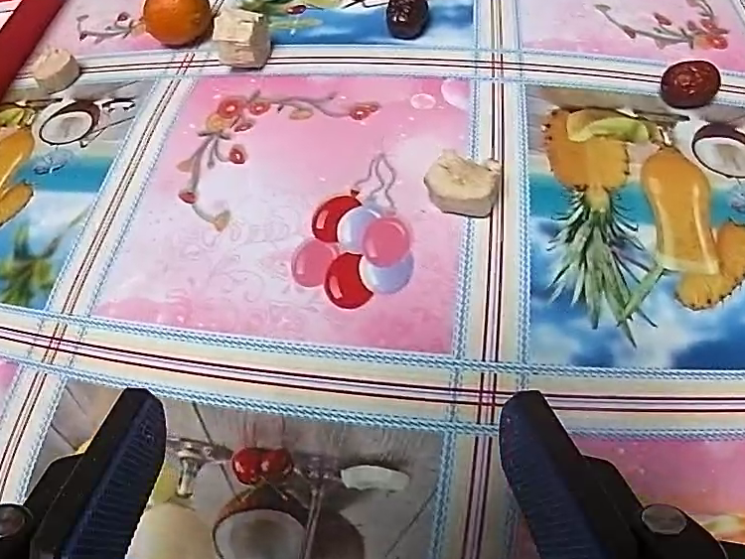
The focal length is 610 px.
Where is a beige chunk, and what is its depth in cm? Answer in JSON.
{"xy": [460, 186], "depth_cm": 19.8}
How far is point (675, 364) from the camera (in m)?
0.16
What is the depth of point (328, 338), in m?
0.19
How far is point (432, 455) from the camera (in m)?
0.16
